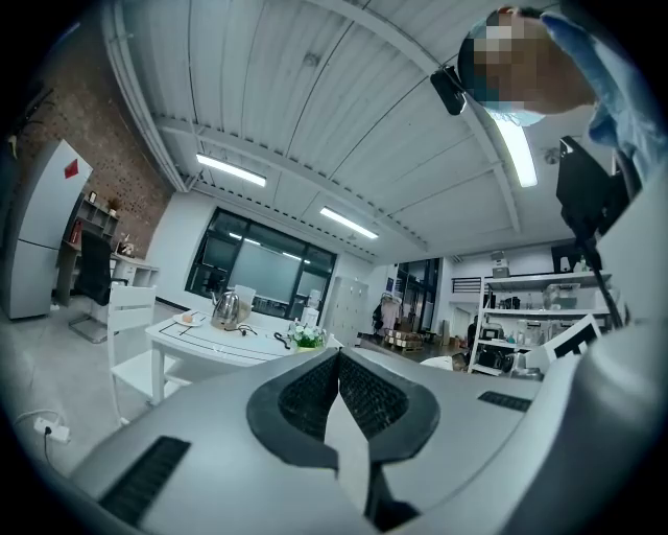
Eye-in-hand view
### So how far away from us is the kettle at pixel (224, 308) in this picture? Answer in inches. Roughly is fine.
29

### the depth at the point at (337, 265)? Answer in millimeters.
4538

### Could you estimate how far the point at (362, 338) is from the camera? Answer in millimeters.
4317

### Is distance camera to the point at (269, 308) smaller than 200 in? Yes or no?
yes

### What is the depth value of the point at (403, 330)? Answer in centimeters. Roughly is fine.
493

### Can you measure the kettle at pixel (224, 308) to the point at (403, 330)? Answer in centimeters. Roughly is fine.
539

